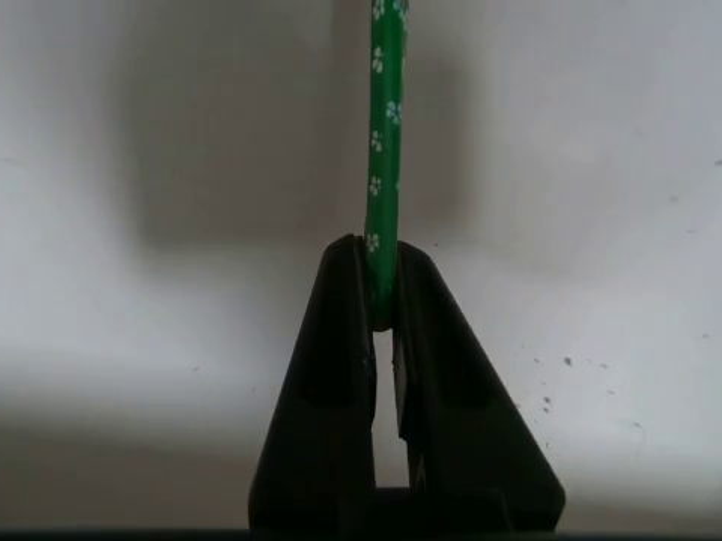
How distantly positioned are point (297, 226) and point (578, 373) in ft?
0.393

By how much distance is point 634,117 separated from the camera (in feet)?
0.527

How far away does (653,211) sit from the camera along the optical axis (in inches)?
6.87

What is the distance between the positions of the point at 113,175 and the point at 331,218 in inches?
2.61

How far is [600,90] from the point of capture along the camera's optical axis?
0.156 meters

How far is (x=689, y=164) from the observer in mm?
169

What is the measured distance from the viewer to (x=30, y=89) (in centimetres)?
12.9

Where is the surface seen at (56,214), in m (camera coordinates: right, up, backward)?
(-0.089, 0.017, -0.139)

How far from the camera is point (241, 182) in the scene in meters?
0.149

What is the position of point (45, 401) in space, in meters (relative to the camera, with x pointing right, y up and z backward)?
(-0.101, -0.042, -0.152)

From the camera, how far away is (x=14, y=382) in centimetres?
14.9

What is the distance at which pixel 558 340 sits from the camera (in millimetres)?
184

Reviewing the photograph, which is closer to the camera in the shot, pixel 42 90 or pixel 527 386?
pixel 42 90

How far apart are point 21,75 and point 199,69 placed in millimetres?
47

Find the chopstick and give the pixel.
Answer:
[381,151]

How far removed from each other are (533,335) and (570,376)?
24 millimetres
